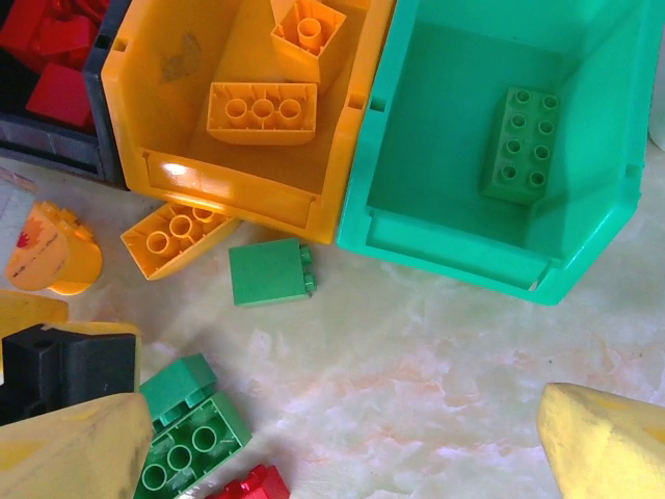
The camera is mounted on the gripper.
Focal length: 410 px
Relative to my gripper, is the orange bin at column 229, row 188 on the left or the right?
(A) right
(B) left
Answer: B
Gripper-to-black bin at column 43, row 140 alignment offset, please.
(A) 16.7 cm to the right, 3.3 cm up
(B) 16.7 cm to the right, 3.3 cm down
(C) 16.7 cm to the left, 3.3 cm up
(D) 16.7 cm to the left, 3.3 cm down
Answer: C
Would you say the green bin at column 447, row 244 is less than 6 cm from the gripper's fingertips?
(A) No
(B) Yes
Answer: A
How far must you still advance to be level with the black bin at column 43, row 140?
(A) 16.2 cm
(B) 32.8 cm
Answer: A
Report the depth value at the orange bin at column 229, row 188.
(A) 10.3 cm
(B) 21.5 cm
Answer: B
